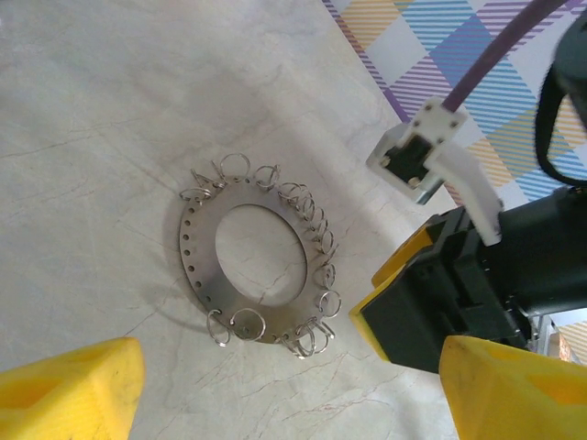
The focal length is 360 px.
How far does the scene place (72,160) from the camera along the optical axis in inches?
8.81

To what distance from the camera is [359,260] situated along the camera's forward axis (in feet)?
1.182

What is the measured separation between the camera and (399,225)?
0.443m

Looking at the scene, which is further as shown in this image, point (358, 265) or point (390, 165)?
point (358, 265)

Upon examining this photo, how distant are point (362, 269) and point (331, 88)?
0.892 feet

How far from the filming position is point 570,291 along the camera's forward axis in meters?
0.160

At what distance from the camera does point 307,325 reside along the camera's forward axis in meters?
0.280

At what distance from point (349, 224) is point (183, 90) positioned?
0.206 metres

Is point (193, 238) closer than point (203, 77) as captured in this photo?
Yes

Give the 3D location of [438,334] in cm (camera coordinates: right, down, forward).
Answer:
(7.7, 5.8, 18.3)

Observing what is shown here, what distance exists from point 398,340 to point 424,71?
58.9 cm

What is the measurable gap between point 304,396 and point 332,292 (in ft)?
0.301

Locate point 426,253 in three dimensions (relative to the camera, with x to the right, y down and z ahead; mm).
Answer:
(71, 17, 185)

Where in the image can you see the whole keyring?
(197, 248)

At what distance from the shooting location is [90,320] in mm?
191

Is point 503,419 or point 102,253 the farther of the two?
point 102,253

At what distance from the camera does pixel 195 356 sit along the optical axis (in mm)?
217

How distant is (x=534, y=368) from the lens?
0.072 metres
